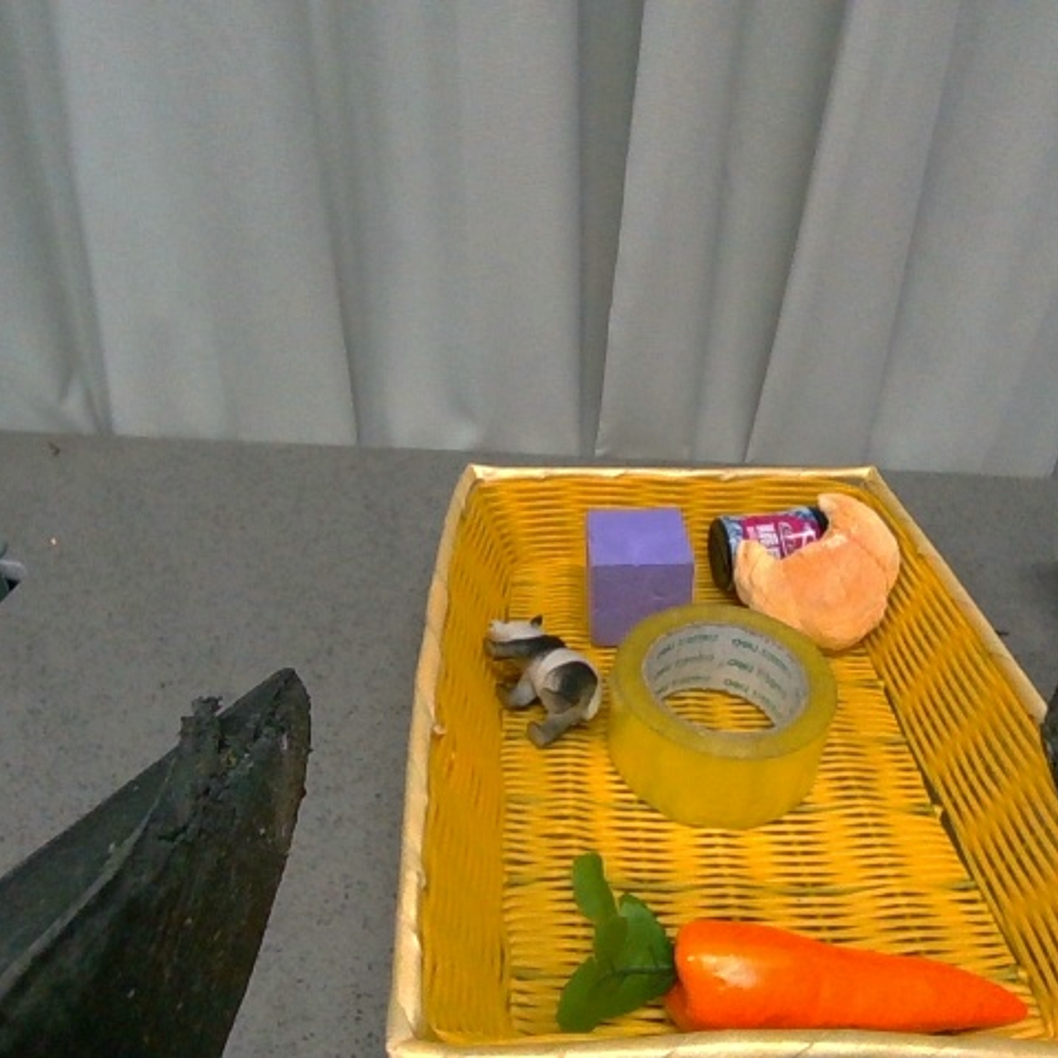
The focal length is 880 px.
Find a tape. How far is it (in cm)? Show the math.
Position in the image: (704, 776)
Edges: (608, 683), (821, 749)
Apparent size = sqrt((821 - 608)**2 + (749 - 683)**2) = 223 px
True size ~ 10.4 cm
Distance from the camera = focal length * true size / apparent size = 880 * 10.4 / 223 = 41.0 cm
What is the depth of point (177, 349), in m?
0.69
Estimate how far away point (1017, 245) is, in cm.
64.0
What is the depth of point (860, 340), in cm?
67.1
